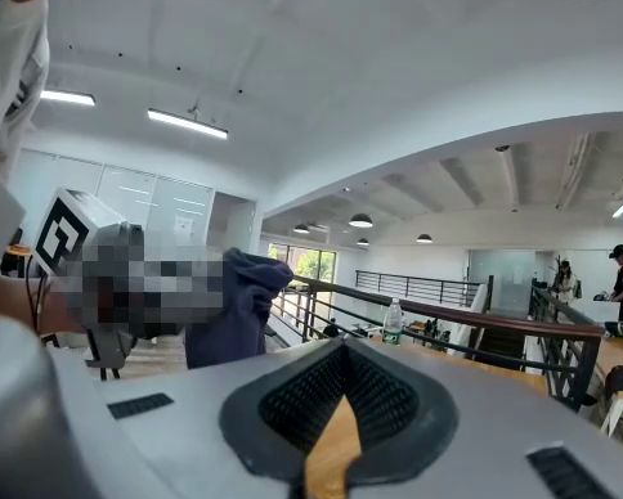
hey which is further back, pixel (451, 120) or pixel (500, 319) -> pixel (451, 120)
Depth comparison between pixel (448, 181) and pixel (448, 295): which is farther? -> pixel (448, 295)
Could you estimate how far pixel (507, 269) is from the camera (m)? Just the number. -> 4.21
